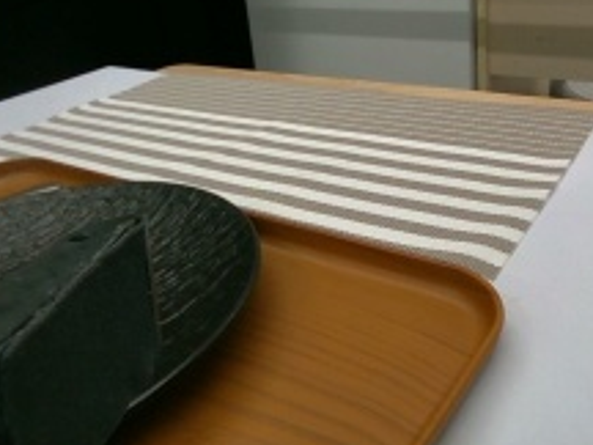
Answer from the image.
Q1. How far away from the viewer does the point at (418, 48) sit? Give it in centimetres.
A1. about 155cm

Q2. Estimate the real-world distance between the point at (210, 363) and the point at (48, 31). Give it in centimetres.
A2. about 125cm

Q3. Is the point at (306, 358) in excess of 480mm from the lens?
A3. no

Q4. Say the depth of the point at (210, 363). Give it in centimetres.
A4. about 24cm

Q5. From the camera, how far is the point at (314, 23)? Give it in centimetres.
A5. about 171cm

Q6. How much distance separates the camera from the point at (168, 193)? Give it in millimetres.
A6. about 335mm

